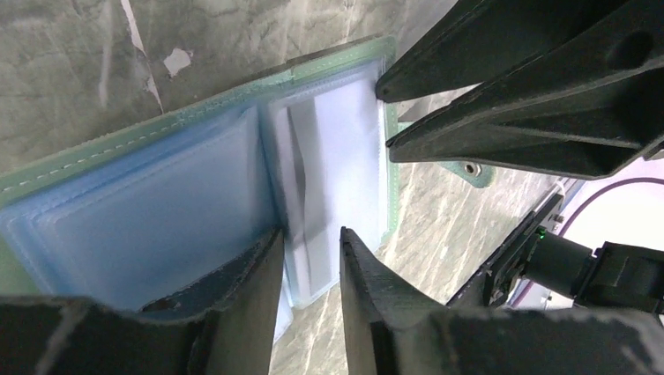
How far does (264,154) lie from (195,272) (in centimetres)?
4.8

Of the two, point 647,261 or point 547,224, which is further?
point 547,224

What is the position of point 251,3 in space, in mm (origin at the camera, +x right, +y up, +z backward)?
(-24, 55, -113)

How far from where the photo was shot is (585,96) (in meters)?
0.12

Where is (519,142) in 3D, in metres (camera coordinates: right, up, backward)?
(0.070, 0.017, -0.142)

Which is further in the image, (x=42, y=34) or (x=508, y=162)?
(x=508, y=162)

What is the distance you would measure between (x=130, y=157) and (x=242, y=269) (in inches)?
1.73

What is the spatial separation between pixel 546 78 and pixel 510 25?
1.44 inches

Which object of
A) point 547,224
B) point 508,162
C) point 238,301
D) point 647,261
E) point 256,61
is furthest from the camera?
point 547,224

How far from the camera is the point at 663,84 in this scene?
10.9 cm

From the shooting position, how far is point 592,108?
0.408 feet

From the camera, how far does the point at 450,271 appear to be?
0.32m

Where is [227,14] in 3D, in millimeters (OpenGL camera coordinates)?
(-30, 50, -109)

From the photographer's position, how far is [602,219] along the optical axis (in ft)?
2.19

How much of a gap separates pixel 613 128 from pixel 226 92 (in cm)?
12.4

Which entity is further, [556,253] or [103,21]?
[556,253]

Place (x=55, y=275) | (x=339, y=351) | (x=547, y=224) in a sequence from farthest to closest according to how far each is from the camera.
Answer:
(x=547, y=224)
(x=339, y=351)
(x=55, y=275)

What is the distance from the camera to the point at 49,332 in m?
0.03

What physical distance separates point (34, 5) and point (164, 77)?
0.03 m

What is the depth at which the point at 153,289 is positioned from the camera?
120 millimetres

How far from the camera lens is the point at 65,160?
92mm

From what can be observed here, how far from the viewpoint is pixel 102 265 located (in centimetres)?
10.6

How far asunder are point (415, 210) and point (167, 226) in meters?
0.16
